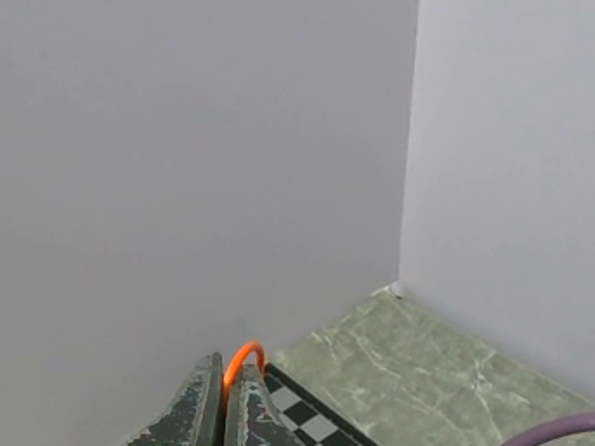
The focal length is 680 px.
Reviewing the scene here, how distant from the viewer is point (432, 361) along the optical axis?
990 mm

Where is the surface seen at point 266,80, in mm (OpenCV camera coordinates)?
(-38, -164, 814)

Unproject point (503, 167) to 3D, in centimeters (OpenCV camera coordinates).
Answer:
(27.7, -7.3, 94.2)

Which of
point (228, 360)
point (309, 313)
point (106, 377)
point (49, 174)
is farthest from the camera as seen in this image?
point (309, 313)

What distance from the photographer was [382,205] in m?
1.07

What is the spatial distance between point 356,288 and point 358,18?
0.42 meters

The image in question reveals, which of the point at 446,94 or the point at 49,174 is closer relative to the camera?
the point at 49,174

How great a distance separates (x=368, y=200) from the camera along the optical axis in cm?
103.7

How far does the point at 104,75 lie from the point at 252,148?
221 millimetres

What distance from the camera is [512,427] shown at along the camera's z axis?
87.4cm

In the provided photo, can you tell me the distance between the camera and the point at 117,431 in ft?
2.78

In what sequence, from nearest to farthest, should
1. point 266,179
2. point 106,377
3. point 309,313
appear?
point 106,377, point 266,179, point 309,313

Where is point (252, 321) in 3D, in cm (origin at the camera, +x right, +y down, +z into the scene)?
(-6.4, 14.0, 95.2)

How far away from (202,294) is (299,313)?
0.661ft

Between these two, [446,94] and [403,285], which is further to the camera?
[403,285]

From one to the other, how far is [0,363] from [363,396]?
0.48 m

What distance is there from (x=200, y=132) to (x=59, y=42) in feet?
0.64

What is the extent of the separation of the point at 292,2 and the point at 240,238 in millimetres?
289

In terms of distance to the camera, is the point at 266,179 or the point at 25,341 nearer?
the point at 25,341

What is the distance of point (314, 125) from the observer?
35.39 inches

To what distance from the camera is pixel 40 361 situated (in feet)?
2.41

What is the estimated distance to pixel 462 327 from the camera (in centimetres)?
109.6

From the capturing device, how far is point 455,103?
96.5 cm
